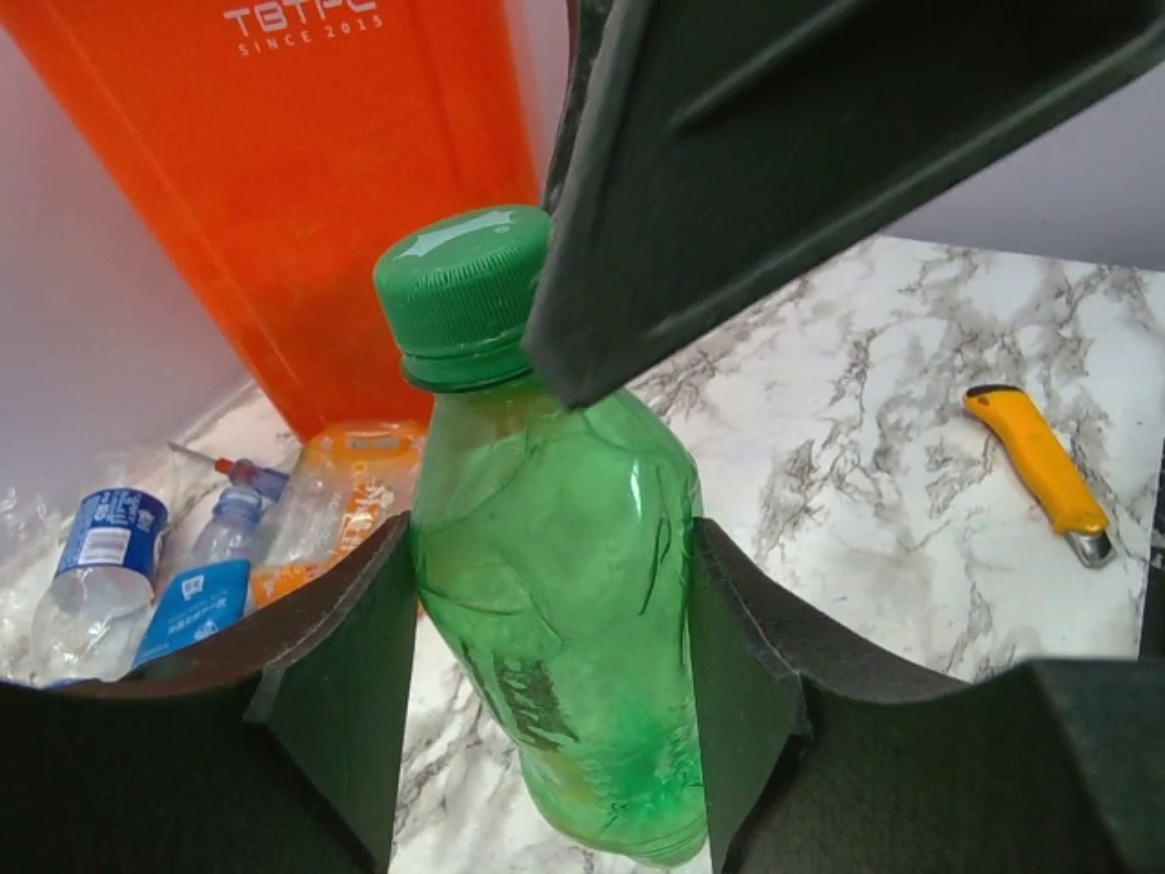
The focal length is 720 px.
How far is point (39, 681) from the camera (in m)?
0.458
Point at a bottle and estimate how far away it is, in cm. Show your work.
Position in the image: (91, 618)
Opposite edges: (63, 552), (152, 588)
Span in the image = √((152 - 63)² + (588 - 552)²) = 96 px
Real span ≈ 6.1 cm
Distance from the camera = focal length × real span / span in the image = 720 × 6.1 / 96 = 45.8 cm
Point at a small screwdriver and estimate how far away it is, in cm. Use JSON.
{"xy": [268, 481], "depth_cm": 55.7}
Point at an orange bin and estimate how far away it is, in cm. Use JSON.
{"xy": [281, 137], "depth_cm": 39.5}
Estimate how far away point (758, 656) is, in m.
0.082
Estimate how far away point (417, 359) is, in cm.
11.3
